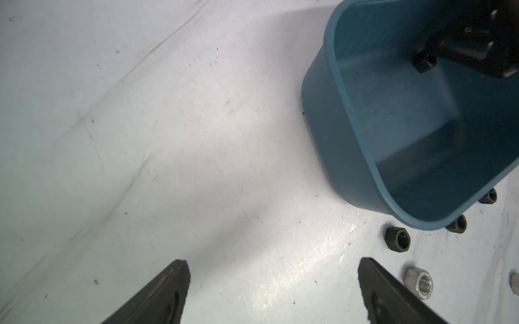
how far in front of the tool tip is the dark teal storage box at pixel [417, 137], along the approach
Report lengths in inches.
roughly 5.7 inches

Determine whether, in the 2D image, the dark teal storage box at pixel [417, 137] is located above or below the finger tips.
above

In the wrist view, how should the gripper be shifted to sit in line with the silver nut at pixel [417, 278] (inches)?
right 6.0 inches / down 3.7 inches

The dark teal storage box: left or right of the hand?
right

